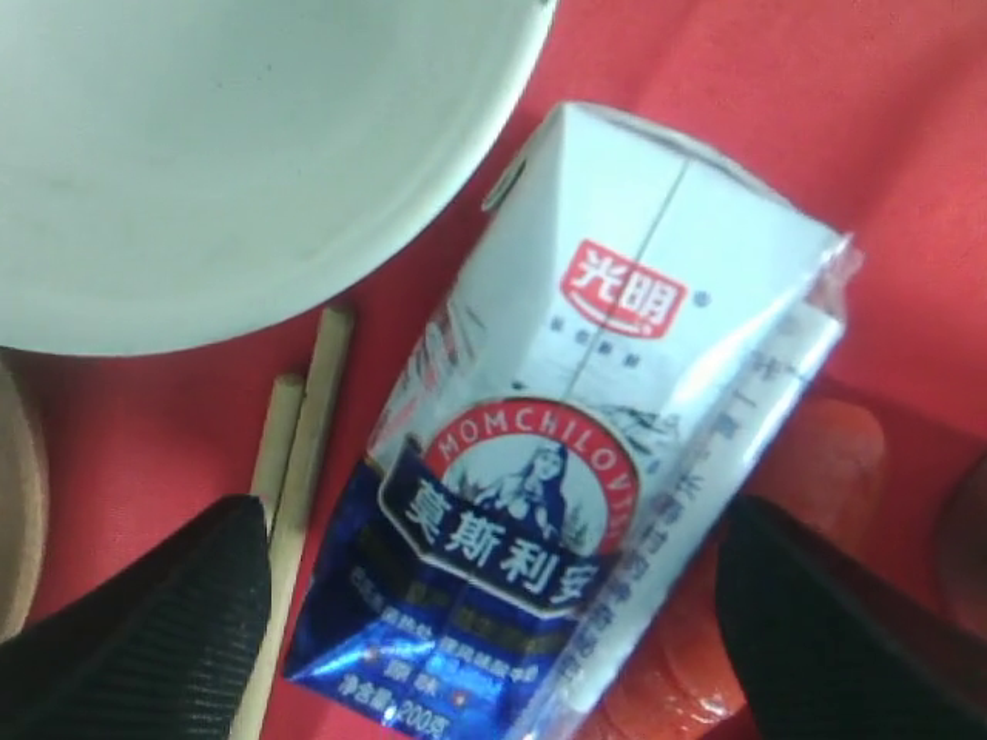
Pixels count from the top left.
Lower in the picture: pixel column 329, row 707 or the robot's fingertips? pixel column 329, row 707
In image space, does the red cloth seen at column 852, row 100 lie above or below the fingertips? above
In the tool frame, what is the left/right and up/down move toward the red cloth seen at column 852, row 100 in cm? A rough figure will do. right 7 cm / up 7 cm
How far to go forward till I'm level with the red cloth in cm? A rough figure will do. ~5 cm
